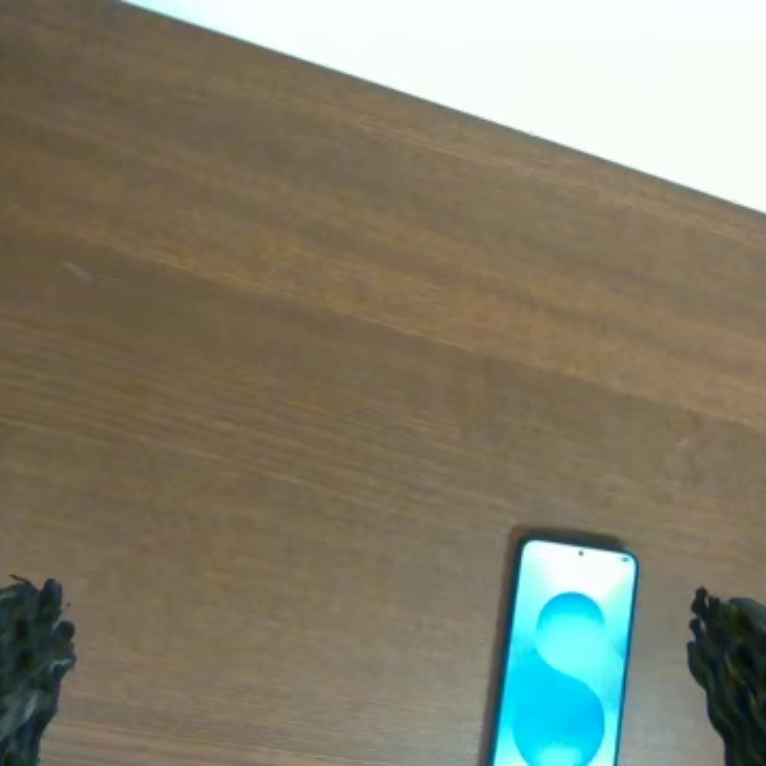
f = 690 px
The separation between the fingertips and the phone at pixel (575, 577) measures 34.3 cm.
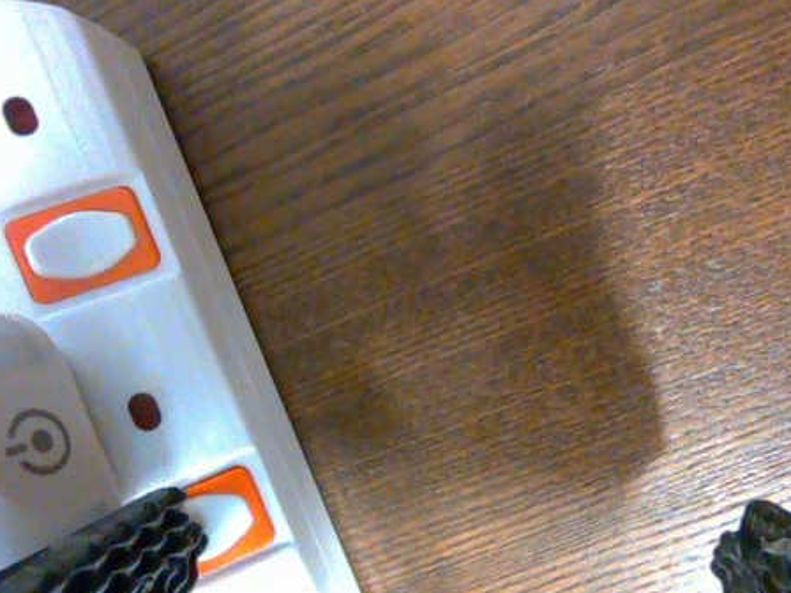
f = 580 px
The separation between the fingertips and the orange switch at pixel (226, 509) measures 4.4 cm.
